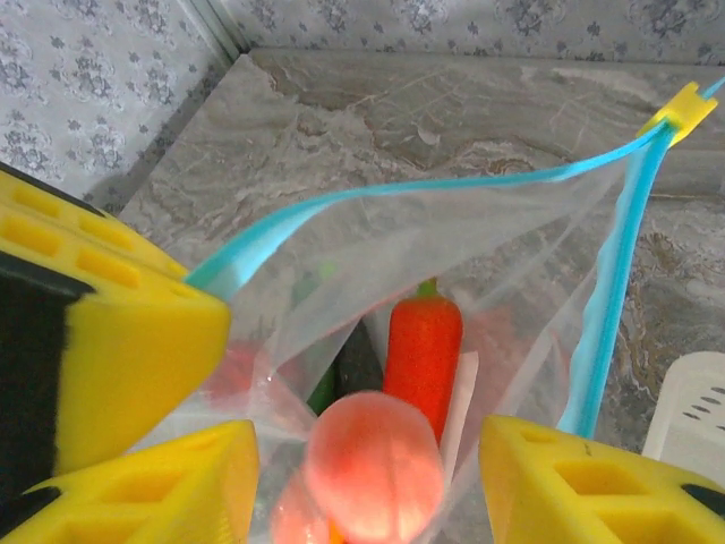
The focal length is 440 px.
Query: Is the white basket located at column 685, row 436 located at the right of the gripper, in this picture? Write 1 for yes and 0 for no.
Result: 1
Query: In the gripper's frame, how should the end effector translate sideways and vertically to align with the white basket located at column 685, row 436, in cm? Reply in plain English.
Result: Move 18.0 centimetres right and 11.7 centimetres down.
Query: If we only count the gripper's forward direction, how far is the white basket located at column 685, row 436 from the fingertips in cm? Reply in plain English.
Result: 11.3 centimetres from the fingertips.
